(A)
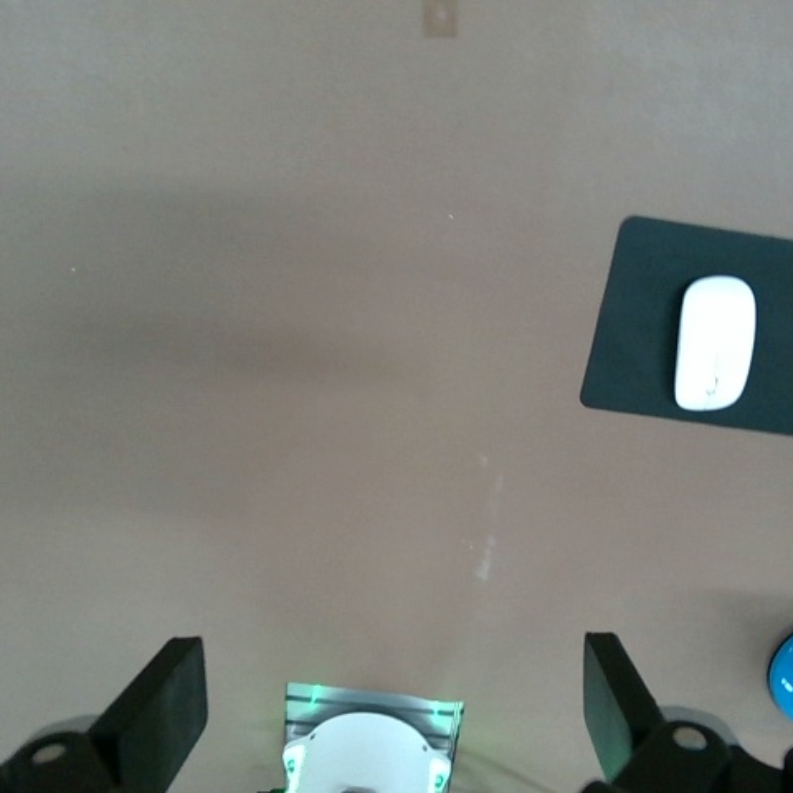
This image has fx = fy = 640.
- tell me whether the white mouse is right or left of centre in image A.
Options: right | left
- right
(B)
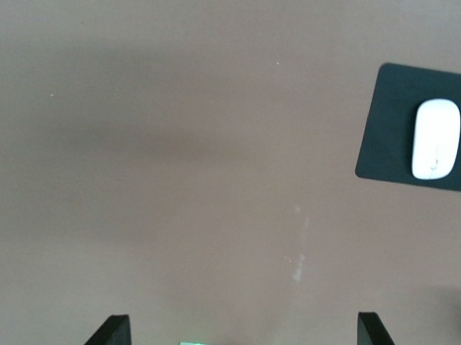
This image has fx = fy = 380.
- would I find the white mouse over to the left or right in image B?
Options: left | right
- right
